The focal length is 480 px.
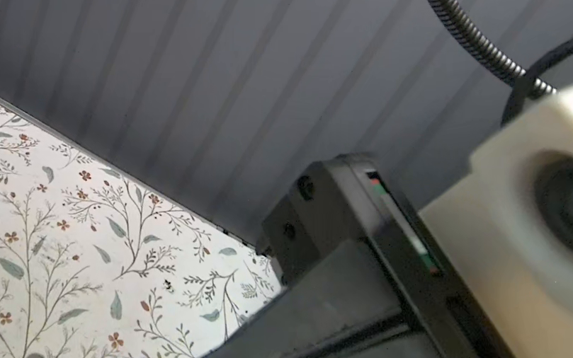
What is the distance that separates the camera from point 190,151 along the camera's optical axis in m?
0.678

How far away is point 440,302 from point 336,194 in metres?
0.037

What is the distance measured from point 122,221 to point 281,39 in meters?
0.286

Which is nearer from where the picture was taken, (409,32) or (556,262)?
(556,262)

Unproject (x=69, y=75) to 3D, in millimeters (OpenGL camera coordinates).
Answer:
(-304, 136, -621)

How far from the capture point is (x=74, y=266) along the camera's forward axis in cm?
46.0

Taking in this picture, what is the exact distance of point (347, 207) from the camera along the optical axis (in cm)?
15.8

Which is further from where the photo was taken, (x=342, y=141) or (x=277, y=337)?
(x=342, y=141)

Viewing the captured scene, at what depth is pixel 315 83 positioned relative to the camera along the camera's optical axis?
0.633 meters

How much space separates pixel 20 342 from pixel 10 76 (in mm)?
411

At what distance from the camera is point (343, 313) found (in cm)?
13.8

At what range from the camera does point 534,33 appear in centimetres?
61.6

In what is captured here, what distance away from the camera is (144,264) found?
522mm

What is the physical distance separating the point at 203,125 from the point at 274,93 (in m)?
0.104

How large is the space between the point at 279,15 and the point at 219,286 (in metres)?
0.310

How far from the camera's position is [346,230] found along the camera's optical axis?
15.9cm

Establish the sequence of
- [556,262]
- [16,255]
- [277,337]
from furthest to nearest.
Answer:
[16,255] → [277,337] → [556,262]

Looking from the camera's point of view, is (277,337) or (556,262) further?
(277,337)

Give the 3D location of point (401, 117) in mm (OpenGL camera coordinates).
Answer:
(131, 75, -658)

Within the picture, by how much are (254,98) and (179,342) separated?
11.94 inches

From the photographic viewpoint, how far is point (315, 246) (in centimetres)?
17.6

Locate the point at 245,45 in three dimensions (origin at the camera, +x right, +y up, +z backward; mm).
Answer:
(-51, 158, -608)

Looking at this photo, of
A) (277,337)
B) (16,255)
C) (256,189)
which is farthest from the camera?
(256,189)
